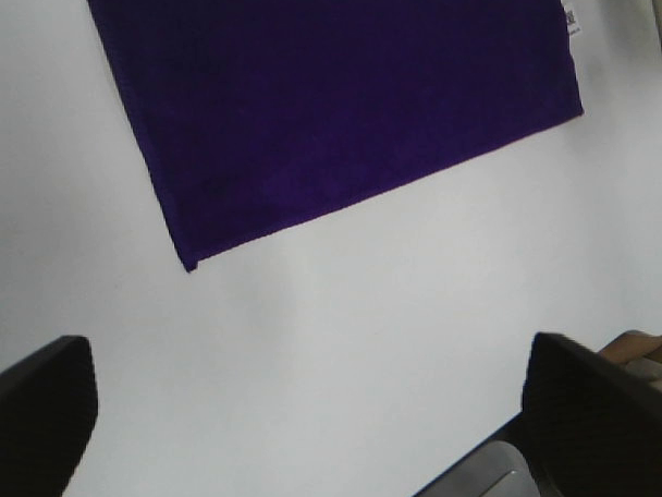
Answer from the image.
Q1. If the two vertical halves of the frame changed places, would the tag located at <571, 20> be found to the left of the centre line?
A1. yes

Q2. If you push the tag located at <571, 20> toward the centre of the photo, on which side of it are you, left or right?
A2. right

